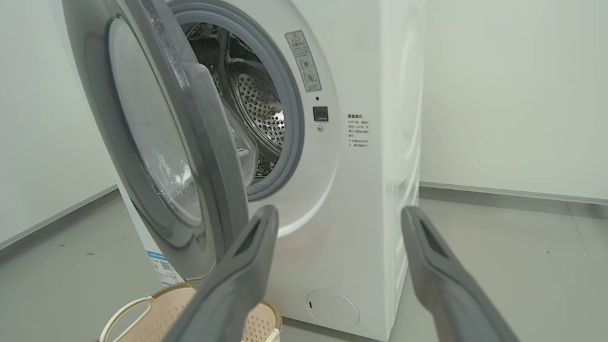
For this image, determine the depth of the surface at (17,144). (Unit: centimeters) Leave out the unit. 103.6
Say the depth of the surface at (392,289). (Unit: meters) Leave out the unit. 0.554
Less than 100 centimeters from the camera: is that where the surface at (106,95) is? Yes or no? yes
